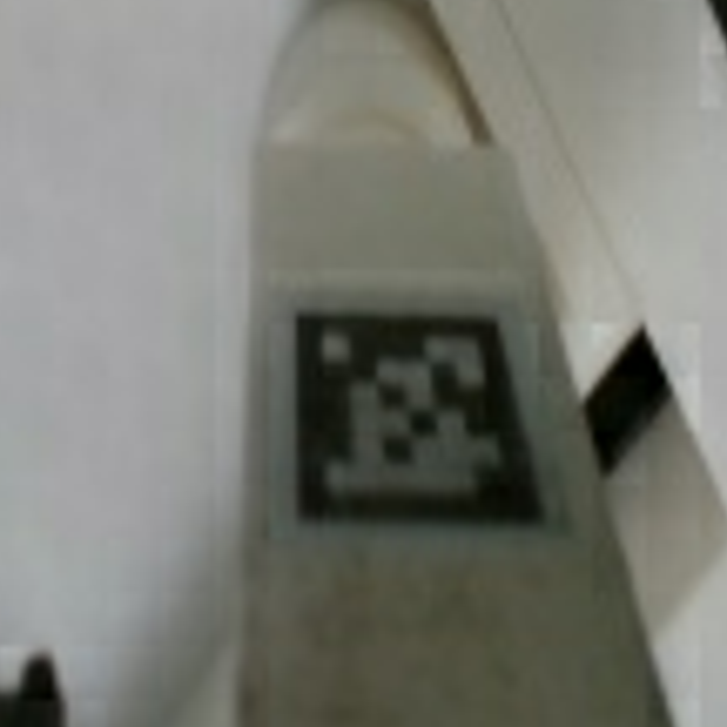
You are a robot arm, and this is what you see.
closest to cam between the surface at (171, 117) and the surface at (313, 562)? Answer in JSON.
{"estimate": "surface at (313, 562)"}
how far apart the surface at (279, 84) and the surface at (171, 117)
I need it in cm. Answer in JSON.
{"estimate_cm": 1.6}
Give me the range from the camera to the surface at (151, 77). I need it in cm. Answer in JSON.
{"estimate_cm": 15.3}
Calculate the distance from the surface at (488, 663) to the surface at (313, 562). I need it in cm. Answer in JSON.
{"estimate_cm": 1.4}
Compare the depth of the surface at (279, 84) and the surface at (488, 663). Which is farther? Answer in JSON.
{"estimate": "surface at (279, 84)"}
Find the distance between the surface at (313, 716) and the camera. I need it in cm. Answer in JSON.
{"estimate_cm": 7.5}
How distant is the surface at (151, 77) from the surface at (313, 716) in cm? Answer in JSON.
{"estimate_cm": 9.0}
